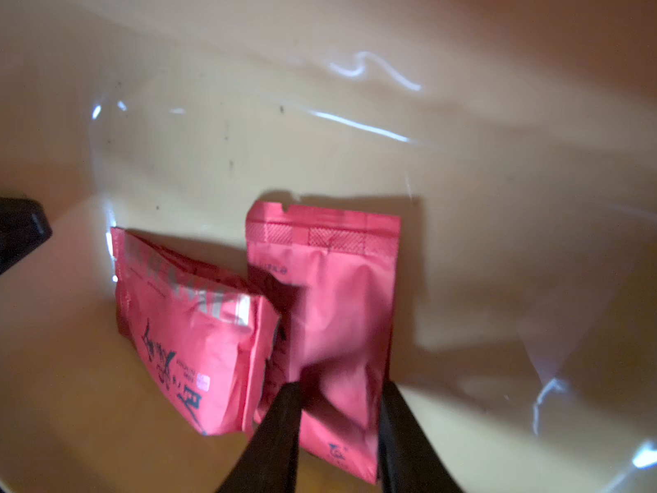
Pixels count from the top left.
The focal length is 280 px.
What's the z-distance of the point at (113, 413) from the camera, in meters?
0.124 m

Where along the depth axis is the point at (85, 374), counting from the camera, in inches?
5.0 in

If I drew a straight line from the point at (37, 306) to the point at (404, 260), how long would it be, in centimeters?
15.0 cm

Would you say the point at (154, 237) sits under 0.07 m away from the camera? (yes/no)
no

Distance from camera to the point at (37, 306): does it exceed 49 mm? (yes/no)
yes

